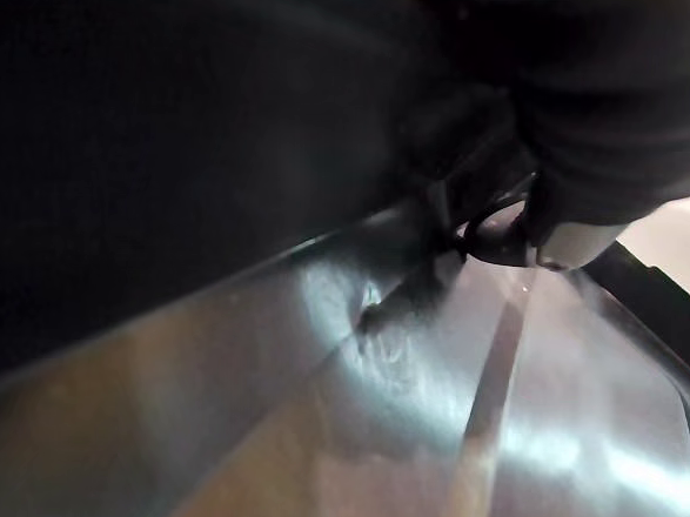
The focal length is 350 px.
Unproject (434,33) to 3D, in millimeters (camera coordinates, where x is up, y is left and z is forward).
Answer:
(40, -16, 66)

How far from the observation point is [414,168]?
11.0 cm

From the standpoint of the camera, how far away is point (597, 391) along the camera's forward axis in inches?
4.96

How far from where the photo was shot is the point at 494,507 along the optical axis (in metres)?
0.07

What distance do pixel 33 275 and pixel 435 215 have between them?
0.357 ft

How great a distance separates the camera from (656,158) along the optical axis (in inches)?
2.01

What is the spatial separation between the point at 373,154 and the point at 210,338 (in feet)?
0.20

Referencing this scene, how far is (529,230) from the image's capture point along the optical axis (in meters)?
0.10

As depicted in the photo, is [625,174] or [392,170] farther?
[392,170]

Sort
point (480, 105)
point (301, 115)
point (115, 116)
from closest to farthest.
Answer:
point (115, 116)
point (301, 115)
point (480, 105)

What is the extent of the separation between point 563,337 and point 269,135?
0.12 metres

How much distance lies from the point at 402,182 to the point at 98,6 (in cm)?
8.6

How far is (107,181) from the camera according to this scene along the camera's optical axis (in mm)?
43

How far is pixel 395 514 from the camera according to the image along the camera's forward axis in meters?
0.06

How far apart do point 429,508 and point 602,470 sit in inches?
2.62

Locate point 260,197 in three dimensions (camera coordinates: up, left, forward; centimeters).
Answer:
(1.2, 1.6, 6.9)

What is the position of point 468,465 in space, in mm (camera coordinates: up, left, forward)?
(-43, -26, 71)

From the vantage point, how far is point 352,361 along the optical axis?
0.276ft

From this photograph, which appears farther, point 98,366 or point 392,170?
point 392,170

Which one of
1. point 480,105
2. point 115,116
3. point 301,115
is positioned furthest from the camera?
point 480,105

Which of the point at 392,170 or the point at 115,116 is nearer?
the point at 115,116

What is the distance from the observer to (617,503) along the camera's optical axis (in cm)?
9.2
